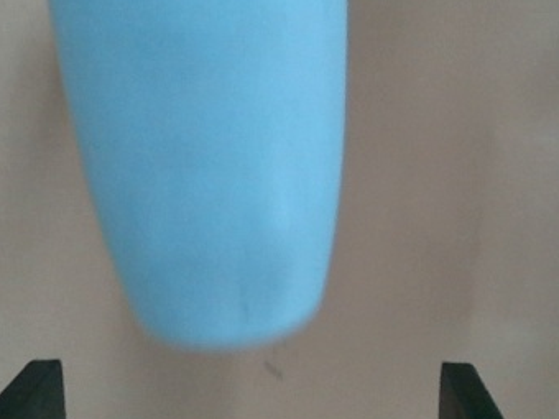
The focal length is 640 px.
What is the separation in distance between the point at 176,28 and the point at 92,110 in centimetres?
3.3

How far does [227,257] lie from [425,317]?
419mm

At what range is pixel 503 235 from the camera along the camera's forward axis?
567 millimetres

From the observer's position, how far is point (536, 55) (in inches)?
22.58

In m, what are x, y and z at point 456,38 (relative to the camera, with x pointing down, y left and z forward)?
(-0.151, -0.156, 0.547)

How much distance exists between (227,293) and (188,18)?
6.9 cm

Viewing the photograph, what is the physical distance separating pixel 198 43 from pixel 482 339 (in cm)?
49.3

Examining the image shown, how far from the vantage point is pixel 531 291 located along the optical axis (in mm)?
578

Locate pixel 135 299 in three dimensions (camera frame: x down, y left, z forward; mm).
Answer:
(25, 39, 178)

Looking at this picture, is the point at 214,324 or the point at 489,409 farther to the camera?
the point at 214,324

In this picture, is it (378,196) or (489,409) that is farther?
(378,196)

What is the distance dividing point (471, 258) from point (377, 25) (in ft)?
0.71

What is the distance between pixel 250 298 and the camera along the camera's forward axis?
0.545 feet

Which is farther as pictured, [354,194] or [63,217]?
[354,194]

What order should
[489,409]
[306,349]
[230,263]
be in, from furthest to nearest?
[306,349] → [230,263] → [489,409]

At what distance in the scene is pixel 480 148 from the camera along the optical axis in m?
0.56

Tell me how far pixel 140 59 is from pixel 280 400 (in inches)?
16.29

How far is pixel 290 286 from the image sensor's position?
0.559 feet

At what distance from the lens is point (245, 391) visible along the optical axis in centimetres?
50.2

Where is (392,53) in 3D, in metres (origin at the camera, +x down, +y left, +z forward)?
(-0.133, -0.096, 0.530)

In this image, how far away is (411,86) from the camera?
1.760 feet

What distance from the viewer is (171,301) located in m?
0.17

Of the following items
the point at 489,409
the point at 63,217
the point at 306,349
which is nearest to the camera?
the point at 489,409
